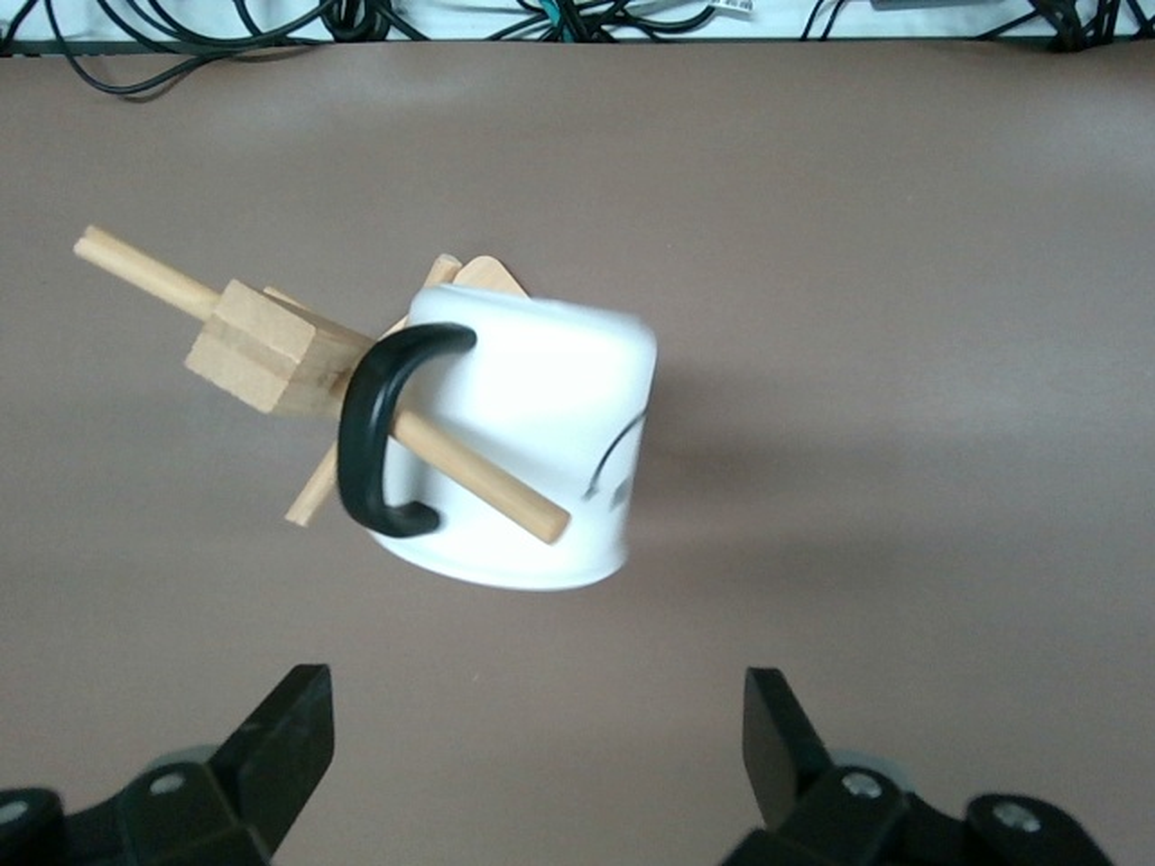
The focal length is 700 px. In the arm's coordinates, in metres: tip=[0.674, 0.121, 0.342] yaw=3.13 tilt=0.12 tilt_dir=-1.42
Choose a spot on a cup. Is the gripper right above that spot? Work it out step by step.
Cup: pixel (538, 383)
Going straight down, the gripper lands at: (579, 538)
Gap right in the picture ≈ -0.004 m
Gap up in the picture ≈ 0.082 m
Picture right, in the arm's axes = (cos(yaw), sin(yaw)) = (cos(3.13), sin(3.13)) = (-1.000, 0.012)
Picture up, in the arm's axes = (-sin(yaw), cos(yaw)) = (-0.012, -1.000)
Move = gap right × picture right + gap up × picture up = -0.004 × (-1.000, 0.012) + 0.082 × (-0.012, -1.000) = (0.003, -0.082) m
Target = tip + move = (0.674, 0.121) + (0.003, -0.082) = (0.677, 0.039) m
Length of the move = √(0.003² + (-0.082)²) = 0.082 m
Lined up (within 0.02 m)? 0.082 ≥ 0.02, so no
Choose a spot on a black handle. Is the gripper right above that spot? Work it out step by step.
Black handle: pixel (379, 379)
Going straight down, the gripper lands at: (579, 538)
Gap right in the picture ≈ -0.043 m
Gap up in the picture ≈ 0.080 m
Picture right, in the arm's axes = (cos(yaw), sin(yaw)) = (cos(3.13), sin(3.13)) = (-1.000, 0.012)
Picture up, in the arm's axes = (-sin(yaw), cos(yaw)) = (-0.012, -1.000)
Move = gap right × picture right + gap up × picture up = -0.043 × (-1.000, 0.012) + 0.080 × (-0.012, -1.000) = (0.042, -0.081) m
Target = tip + move = (0.674, 0.121) + (0.042, -0.081) = (0.716, 0.040) m
Length of the move = √(0.042² + (-0.081)²) = 0.091 m
Lined up (within 0.02 m)? 0.091 ≥ 0.02, so no
